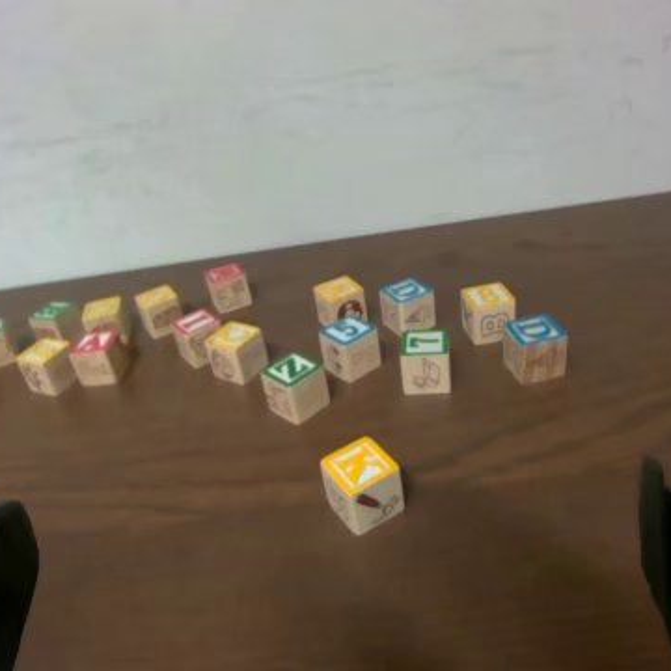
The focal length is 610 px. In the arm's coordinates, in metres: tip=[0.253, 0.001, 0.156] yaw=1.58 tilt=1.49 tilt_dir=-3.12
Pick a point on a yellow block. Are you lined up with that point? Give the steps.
Yellow block: pixel (360, 465)
Where the gripper would land if lowered vertically: below the picture
Offset right in the picture ≈ -0.005 m
Offset up in the picture ≈ 0.165 m
Picture right, in the arm's axes = (cos(yaw), sin(yaw)) = (cos(1.58), sin(1.58)) = (-0.009, 1.000)
Picture up, in the arm's axes = (-sin(yaw), cos(yaw)) = (-1.000, -0.009)
Move = offset right · picture right + offset up · picture up = -0.005 · (-0.009, 1.000) + 0.165 · (-1.000, -0.009) = (-0.165, -0.006) m
New position = tip + move = (0.253, 0.001) + (-0.165, -0.006) = (0.088, -0.005) m
Distance to move = √((-0.165)² + (-0.006)²) = 0.165 m
Lined up (within 0.02 m)? 0.165 ≥ 0.02, so no
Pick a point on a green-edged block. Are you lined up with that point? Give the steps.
Green-edged block: pixel (293, 366)
Where the gripper would land if lowered vertically: below the picture
Offset right in the picture ≈ -0.044 m
Offset up in the picture ≈ 0.257 m
Picture right, in the arm's axes = (cos(yaw), sin(yaw)) = (cos(1.58), sin(1.58)) = (-0.009, 1.000)
Picture up, in the arm's axes = (-sin(yaw), cos(yaw)) = (-1.000, -0.009)
Move = offset right · picture right + offset up · picture up = -0.044 · (-0.009, 1.000) + 0.257 · (-1.000, -0.009) = (-0.257, -0.046) m
New position = tip + move = (0.253, 0.001) + (-0.257, -0.046) = (-0.004, -0.045) m
Distance to move = √((-0.257)² + (-0.046)²) = 0.261 m
Lined up (within 0.02 m)? 0.261 ≥ 0.02, so no
